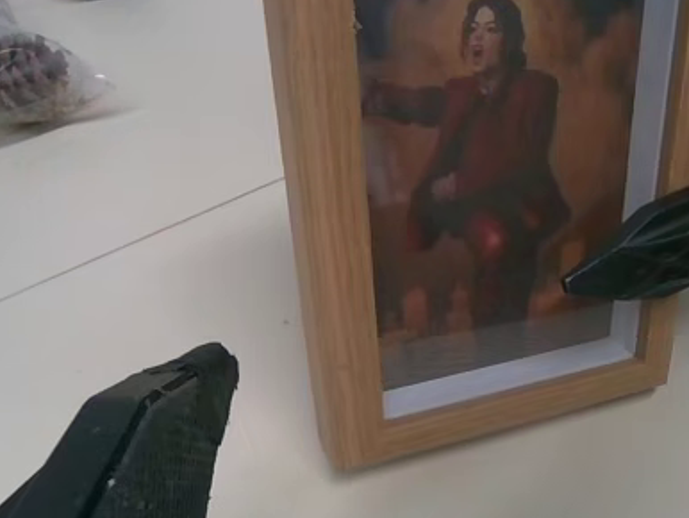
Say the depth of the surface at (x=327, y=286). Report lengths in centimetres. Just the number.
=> 17.0
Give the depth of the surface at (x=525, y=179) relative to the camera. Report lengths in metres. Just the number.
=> 0.180
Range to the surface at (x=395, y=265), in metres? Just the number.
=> 0.181
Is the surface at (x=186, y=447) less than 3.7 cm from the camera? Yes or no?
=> no
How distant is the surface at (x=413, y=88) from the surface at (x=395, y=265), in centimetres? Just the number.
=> 4.4
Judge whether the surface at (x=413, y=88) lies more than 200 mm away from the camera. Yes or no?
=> no
